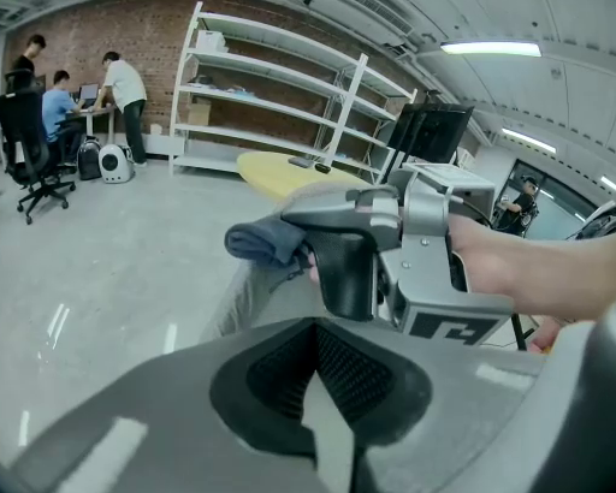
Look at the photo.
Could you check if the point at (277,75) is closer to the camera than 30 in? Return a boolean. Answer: False
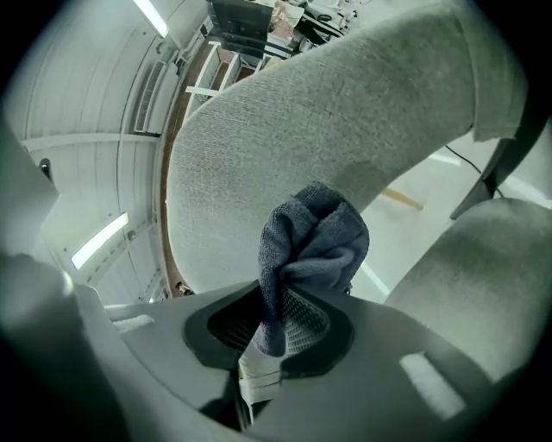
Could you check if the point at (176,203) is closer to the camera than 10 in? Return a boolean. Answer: True
